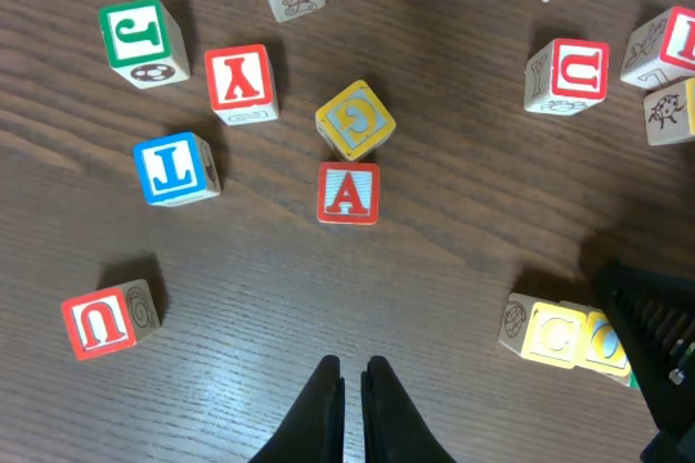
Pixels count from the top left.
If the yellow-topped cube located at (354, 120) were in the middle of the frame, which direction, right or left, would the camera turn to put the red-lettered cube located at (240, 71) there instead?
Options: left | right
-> left
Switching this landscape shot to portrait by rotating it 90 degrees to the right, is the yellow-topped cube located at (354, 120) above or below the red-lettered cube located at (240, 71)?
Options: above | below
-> below
